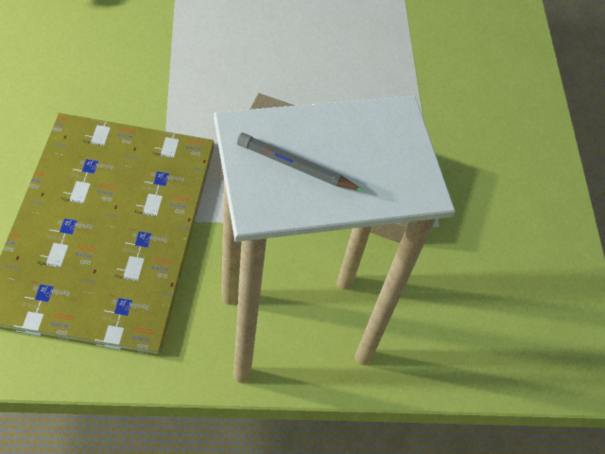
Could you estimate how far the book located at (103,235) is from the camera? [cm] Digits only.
73.8
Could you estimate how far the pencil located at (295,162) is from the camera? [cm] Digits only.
48.8
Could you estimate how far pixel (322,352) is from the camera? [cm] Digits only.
71.0
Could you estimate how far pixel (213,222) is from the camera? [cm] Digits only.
77.2
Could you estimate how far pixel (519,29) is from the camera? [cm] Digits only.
96.3
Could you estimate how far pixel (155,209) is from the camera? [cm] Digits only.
75.9
